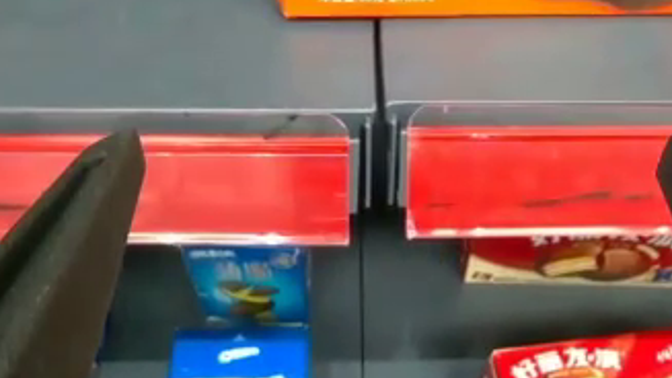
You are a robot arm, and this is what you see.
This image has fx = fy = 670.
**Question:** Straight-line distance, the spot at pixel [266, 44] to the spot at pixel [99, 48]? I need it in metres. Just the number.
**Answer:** 0.062

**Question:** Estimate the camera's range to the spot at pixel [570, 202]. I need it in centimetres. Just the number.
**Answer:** 23.2

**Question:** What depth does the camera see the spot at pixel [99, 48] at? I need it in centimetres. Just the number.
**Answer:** 25.3

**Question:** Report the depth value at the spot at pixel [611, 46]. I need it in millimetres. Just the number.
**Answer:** 244

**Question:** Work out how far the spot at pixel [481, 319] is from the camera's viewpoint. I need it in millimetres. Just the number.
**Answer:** 643

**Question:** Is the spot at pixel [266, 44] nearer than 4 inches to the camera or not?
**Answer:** No.

